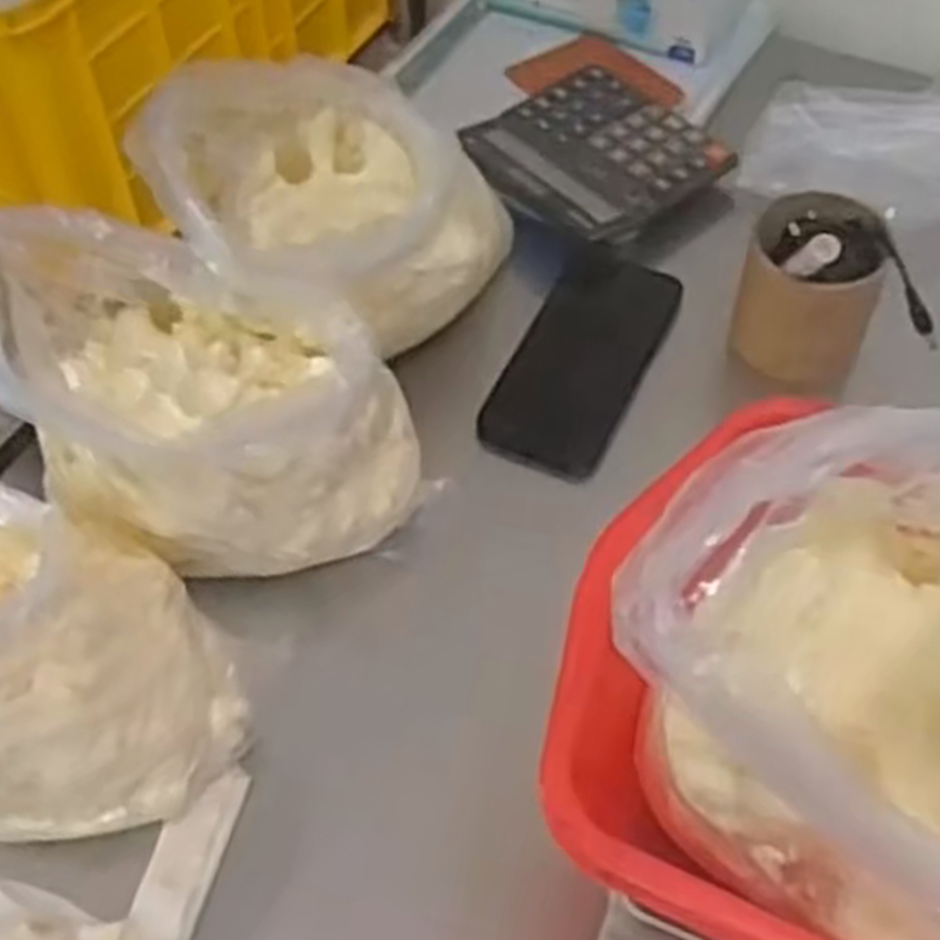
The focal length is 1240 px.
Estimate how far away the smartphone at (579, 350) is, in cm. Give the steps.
Opposite edges: (629, 260), (523, 464)
Physical span across the line of sight ≈ 14.8 cm
Span in pixels = √((629 - 523)² + (464 - 260)²) = 230 px
Depth = focal length × physical span / span in pixels = 1240 × 14.8 / 230 = 79.8 cm
